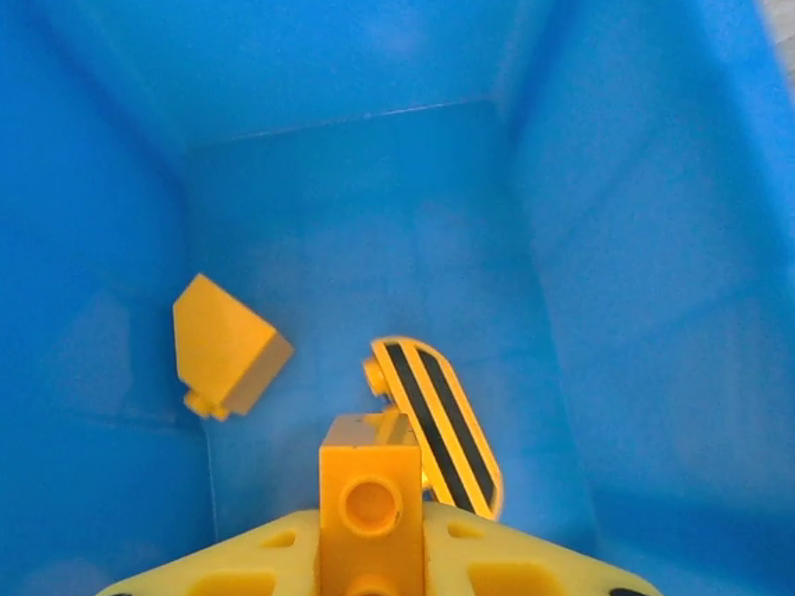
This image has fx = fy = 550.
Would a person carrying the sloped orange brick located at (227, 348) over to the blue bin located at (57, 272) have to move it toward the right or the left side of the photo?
left
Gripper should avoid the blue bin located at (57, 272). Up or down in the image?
down
